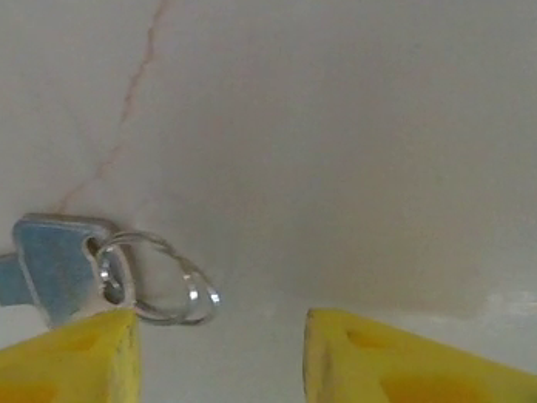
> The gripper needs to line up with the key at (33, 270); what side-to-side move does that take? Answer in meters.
Approximately 0.04 m to the left.
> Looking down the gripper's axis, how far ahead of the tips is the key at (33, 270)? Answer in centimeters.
The key at (33, 270): 2 cm.
